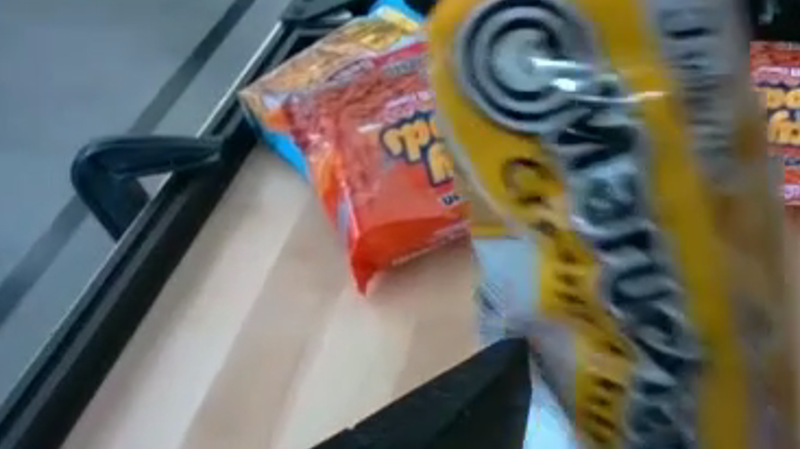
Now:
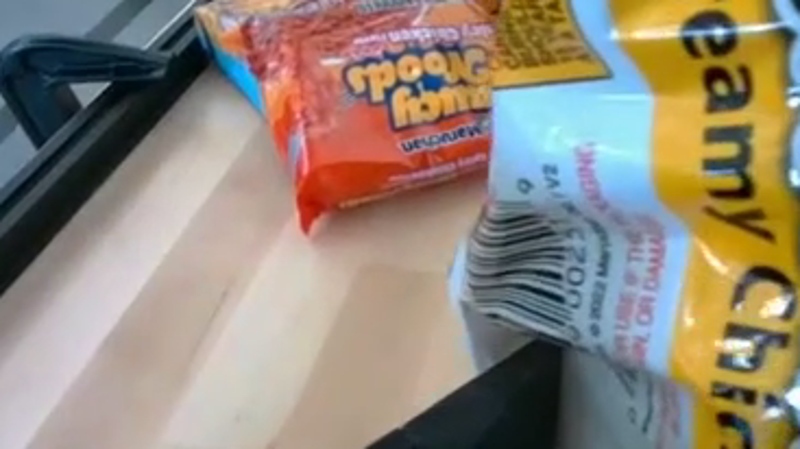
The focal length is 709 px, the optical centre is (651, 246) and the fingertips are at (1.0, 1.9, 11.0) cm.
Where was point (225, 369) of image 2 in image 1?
[305, 435]
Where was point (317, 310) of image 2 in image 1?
[381, 371]
